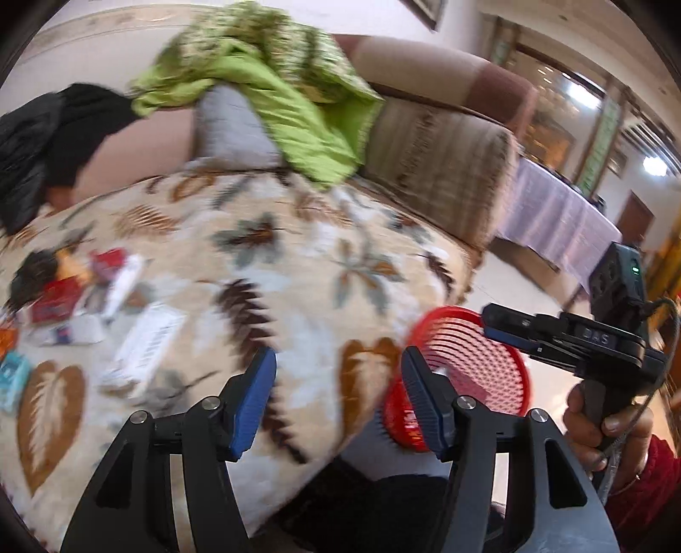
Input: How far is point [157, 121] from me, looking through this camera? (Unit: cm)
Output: About 47 centimetres
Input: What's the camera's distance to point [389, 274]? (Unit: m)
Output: About 0.41 metres
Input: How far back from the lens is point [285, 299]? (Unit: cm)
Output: About 31 centimetres
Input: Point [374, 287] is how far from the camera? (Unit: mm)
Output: About 381 millimetres
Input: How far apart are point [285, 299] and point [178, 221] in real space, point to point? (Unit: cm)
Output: About 25 centimetres
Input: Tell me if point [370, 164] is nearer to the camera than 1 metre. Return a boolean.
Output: True
